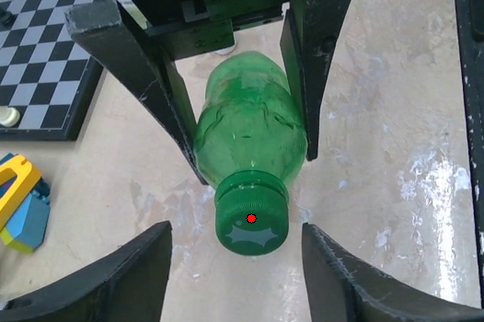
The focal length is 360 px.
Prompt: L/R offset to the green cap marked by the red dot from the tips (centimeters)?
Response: Right 0.7 centimetres.

